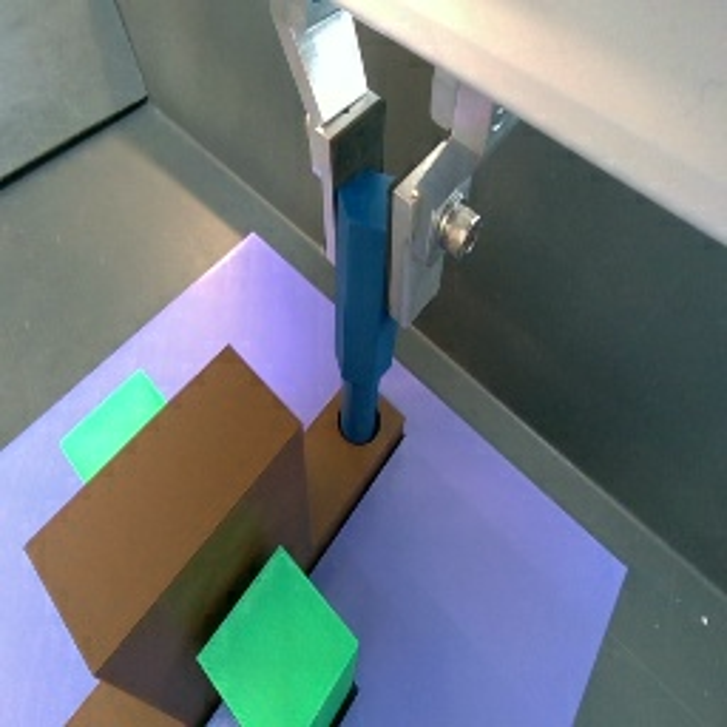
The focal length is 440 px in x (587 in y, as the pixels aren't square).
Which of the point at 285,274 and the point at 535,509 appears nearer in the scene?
the point at 535,509

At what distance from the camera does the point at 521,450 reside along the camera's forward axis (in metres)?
0.266

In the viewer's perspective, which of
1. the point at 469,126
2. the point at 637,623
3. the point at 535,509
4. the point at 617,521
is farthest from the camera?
the point at 617,521

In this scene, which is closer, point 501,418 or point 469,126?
point 469,126

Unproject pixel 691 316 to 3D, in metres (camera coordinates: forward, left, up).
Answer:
(0.204, -0.156, 0.016)

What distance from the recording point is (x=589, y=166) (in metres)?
0.212

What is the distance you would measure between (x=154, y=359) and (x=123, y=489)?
0.407 ft

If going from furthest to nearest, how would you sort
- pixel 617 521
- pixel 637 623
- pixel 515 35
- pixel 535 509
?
1. pixel 617 521
2. pixel 637 623
3. pixel 535 509
4. pixel 515 35

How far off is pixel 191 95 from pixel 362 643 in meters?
0.356

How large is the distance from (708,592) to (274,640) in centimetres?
24.3

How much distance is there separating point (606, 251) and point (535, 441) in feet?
0.308

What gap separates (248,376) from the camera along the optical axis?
122 millimetres

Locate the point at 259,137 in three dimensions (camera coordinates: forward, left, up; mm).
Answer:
(339, 74, 130)

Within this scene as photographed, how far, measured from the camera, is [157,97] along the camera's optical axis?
40.8 centimetres

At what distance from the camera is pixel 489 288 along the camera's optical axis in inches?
10.36

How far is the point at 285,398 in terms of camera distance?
0.213 metres

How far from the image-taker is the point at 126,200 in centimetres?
35.3

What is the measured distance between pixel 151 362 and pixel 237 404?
0.123m

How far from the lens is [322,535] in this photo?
0.176 meters

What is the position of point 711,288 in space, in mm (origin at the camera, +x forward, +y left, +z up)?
(196, -159, 25)

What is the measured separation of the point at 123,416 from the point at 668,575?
271 mm

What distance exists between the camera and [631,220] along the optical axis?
0.208 metres

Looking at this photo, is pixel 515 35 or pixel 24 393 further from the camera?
pixel 24 393
